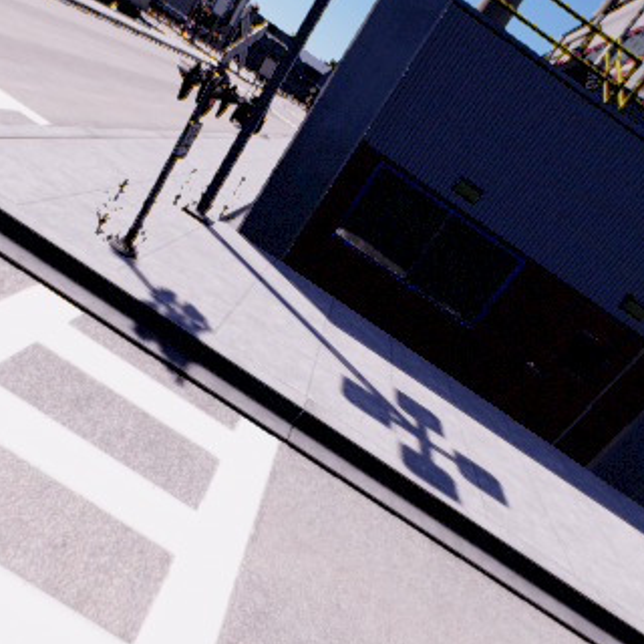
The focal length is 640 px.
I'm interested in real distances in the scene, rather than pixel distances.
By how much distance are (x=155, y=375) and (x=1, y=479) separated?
237 cm

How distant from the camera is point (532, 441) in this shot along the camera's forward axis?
11699 millimetres

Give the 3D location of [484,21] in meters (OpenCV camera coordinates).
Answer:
(2.41, -4.55, 10.58)

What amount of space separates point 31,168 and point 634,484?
1162 cm

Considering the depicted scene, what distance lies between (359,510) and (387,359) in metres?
4.51

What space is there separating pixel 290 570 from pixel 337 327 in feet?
19.3

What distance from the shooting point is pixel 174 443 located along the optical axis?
5.27 m

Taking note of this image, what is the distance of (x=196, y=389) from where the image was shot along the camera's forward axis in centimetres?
632

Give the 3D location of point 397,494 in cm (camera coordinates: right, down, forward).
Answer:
(79, 188, 692)

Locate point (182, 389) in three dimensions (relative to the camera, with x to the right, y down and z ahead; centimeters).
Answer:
(-138, 67, 614)

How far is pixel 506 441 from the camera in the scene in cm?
1063

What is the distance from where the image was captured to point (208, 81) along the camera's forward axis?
23.4 ft

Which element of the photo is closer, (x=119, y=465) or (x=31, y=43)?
(x=119, y=465)

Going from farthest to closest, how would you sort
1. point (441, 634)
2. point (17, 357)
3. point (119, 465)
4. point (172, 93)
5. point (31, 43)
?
point (172, 93), point (31, 43), point (441, 634), point (17, 357), point (119, 465)

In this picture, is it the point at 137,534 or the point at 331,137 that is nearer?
the point at 137,534

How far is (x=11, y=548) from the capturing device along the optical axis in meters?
3.39

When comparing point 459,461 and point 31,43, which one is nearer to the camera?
point 459,461

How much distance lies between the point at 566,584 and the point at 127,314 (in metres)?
5.60

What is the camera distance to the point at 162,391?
588cm

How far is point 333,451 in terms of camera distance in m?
6.84

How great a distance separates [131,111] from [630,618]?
51.8 ft

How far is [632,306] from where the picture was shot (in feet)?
38.2

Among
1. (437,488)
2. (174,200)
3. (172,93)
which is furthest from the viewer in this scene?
(172,93)
